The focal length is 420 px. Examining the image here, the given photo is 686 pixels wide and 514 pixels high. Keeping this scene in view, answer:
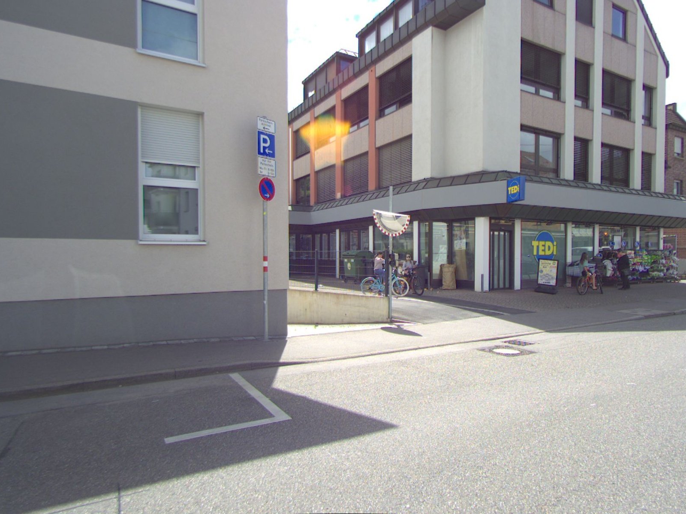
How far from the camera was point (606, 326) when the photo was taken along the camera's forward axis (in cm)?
915

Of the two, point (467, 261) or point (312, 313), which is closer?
point (312, 313)

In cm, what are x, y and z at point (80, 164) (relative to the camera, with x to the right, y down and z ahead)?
(-393, -133, 639)

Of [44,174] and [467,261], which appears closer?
[44,174]

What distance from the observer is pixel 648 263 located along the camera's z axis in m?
19.0

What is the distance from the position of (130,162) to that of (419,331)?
5835mm

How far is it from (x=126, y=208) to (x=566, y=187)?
47.5ft

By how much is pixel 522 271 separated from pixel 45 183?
1470 cm

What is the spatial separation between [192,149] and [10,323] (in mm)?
3651

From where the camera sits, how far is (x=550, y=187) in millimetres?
14819

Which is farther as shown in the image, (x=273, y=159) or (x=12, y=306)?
(x=273, y=159)

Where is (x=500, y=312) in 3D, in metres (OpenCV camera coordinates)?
(3.93, 1.33, 10.49)

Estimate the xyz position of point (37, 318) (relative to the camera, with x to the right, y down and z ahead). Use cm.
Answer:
(-444, 87, 620)

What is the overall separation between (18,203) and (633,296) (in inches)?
645

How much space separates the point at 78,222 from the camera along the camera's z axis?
6.40m

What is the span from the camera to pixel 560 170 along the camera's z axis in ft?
55.4

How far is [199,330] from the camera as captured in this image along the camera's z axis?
23.8 feet

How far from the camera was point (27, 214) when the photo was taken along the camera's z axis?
19.9ft

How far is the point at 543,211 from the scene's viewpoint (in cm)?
1521

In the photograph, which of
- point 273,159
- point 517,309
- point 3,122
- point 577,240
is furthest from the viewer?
point 577,240

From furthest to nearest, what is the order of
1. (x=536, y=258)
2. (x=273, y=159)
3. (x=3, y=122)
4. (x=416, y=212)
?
(x=416, y=212), (x=536, y=258), (x=273, y=159), (x=3, y=122)

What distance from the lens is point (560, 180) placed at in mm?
15428

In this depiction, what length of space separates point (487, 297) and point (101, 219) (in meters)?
10.4
